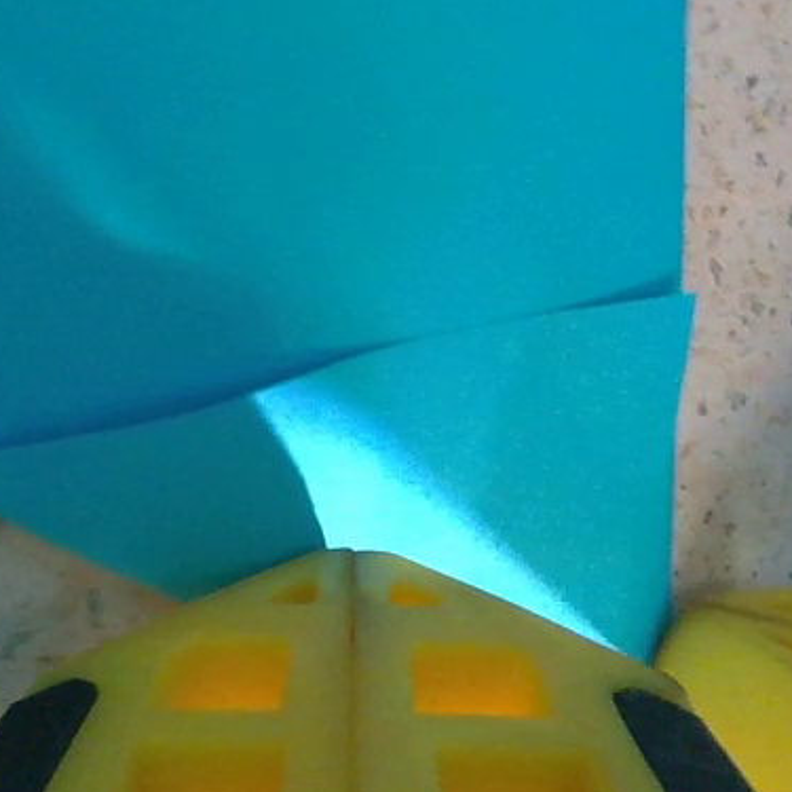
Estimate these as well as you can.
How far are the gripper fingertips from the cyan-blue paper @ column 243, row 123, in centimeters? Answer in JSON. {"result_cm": 5.4}
